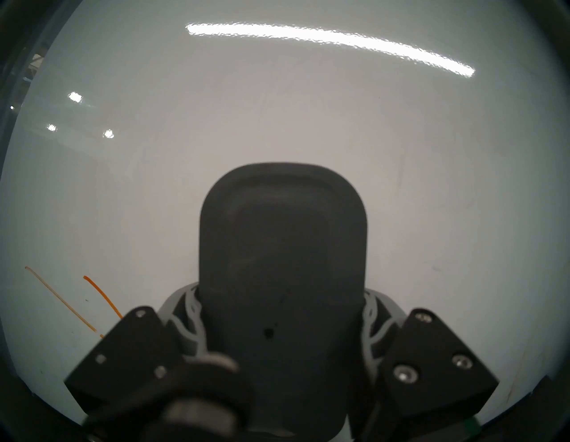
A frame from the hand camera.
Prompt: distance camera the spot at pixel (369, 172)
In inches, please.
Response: 7.7 inches

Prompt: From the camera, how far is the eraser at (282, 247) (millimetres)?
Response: 94 millimetres

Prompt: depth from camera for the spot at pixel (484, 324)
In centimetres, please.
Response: 19.1 centimetres

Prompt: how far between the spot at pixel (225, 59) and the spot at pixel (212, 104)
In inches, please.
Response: 2.0 inches

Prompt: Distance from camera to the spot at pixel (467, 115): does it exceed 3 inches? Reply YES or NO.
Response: YES

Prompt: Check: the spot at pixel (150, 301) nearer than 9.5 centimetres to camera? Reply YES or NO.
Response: NO

